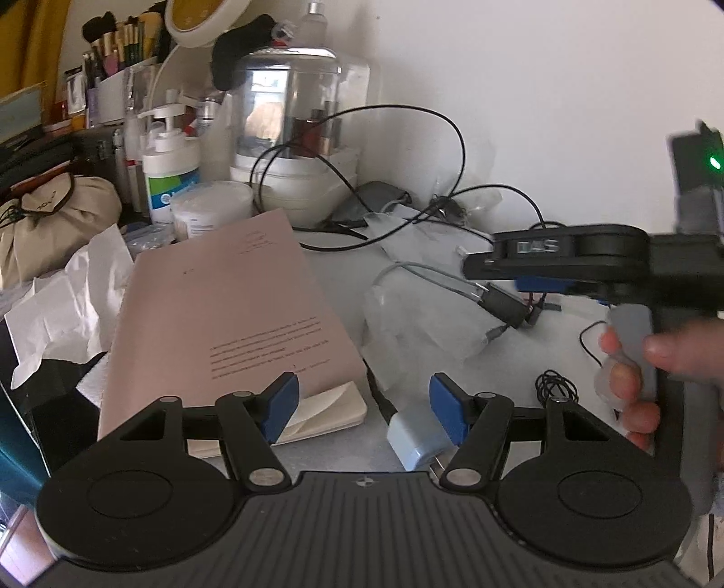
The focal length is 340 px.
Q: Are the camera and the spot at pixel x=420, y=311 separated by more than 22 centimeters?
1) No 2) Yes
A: 2
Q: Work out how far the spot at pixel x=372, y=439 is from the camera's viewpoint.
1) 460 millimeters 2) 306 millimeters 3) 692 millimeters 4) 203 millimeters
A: 4
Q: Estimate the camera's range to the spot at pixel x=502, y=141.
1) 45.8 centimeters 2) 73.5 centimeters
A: 1
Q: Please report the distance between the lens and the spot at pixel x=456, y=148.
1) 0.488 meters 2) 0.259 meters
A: 1
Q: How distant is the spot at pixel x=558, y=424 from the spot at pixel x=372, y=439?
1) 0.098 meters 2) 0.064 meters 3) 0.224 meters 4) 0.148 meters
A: 4
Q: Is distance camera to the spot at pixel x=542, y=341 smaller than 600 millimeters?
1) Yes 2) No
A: 1
